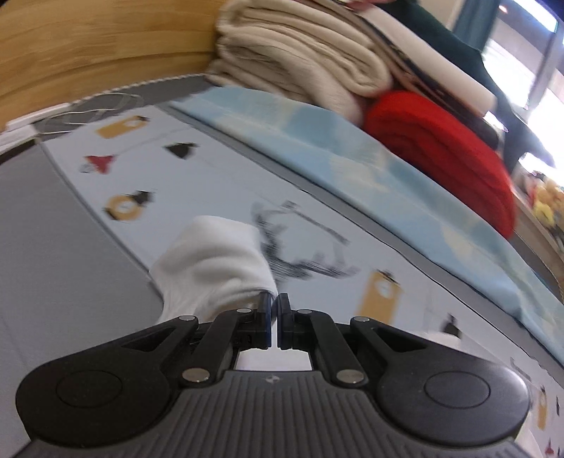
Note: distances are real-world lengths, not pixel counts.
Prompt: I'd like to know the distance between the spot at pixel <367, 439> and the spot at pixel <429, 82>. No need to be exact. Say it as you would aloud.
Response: Eighty centimetres.

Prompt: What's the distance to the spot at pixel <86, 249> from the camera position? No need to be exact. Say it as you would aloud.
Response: Twenty-nine centimetres.

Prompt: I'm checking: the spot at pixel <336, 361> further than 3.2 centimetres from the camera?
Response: Yes.

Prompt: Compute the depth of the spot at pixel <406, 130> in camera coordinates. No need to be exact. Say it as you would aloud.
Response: Fifty-six centimetres.

